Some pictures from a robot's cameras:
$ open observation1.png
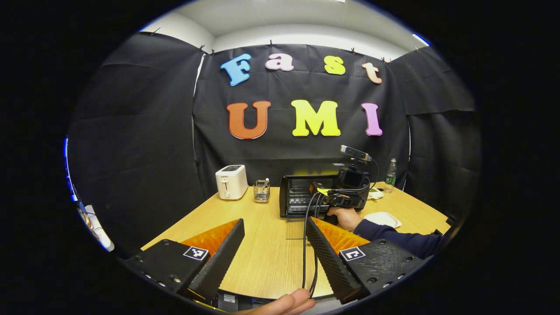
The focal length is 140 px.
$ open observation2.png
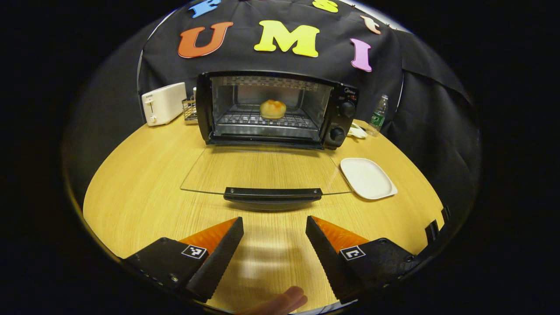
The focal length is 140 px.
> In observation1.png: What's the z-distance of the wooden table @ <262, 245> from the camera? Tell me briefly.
32.4 cm, roughly.
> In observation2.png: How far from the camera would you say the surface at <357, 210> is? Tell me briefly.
Roughly 19.6 cm from the viewpoint.
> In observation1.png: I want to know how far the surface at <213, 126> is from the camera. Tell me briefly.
I'd say 84.9 cm.
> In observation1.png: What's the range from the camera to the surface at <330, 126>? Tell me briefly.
Approximately 82.5 cm.
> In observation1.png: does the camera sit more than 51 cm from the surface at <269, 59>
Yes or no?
Yes
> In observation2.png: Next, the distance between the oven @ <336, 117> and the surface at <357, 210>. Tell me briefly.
20.5 cm or so.
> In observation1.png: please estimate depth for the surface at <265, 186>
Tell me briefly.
It's roughly 62.8 cm from the lens.
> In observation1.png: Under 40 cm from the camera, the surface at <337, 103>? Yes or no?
No
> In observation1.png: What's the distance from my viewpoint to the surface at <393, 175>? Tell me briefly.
52.3 cm or so.
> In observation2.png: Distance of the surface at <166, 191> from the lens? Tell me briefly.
Close to 17.9 cm.
